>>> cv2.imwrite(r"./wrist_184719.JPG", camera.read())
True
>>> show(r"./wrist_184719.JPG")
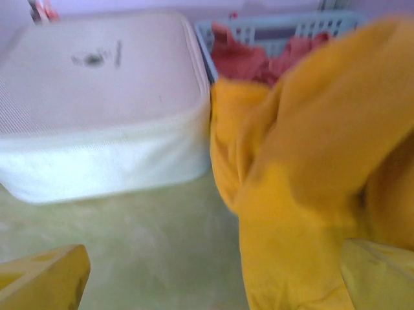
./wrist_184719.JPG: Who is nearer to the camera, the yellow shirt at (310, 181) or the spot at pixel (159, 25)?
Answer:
the yellow shirt at (310, 181)
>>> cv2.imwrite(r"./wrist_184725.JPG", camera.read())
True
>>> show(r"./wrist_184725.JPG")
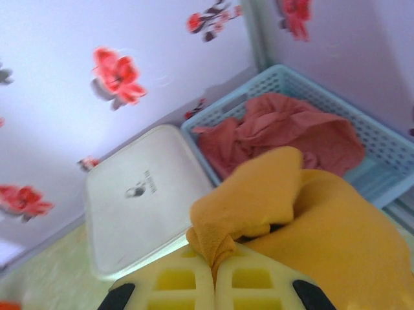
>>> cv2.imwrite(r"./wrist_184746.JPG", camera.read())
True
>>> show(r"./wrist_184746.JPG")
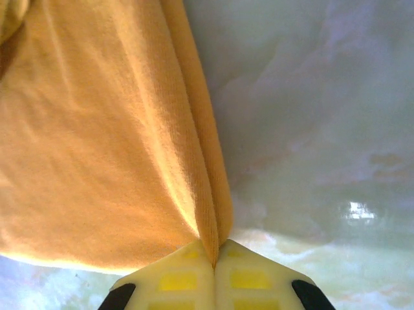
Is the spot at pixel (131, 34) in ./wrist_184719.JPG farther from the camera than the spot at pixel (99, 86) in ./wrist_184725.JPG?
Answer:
no
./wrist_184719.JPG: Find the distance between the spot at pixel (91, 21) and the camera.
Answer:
13.4 inches
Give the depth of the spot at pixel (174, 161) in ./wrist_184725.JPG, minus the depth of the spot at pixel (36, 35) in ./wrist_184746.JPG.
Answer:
13.8 inches
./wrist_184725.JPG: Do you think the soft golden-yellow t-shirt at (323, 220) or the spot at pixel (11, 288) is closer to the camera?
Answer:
the soft golden-yellow t-shirt at (323, 220)
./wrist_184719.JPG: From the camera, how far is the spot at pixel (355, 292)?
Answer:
3.3 inches
